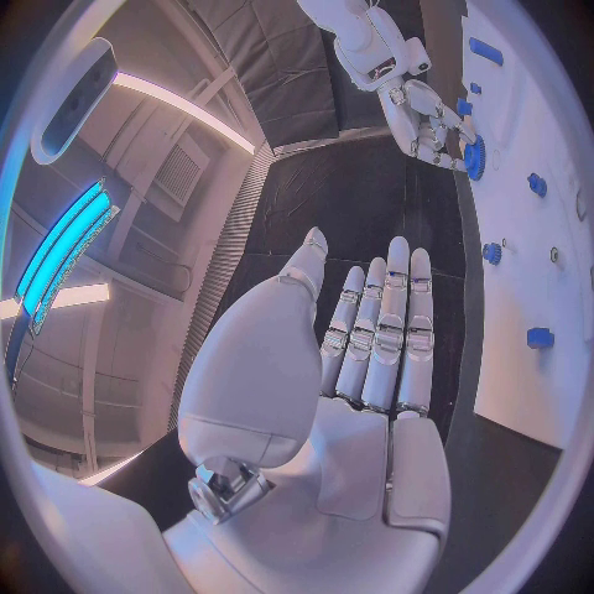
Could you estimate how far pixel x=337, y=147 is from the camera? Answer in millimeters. Around 1004 mm
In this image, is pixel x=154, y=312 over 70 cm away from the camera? Yes
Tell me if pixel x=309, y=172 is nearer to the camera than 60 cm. No
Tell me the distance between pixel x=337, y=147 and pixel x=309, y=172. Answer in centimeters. Around 25.6 cm
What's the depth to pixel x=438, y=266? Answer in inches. Around 21.4 in
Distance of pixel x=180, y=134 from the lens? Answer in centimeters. Around 118.1 cm
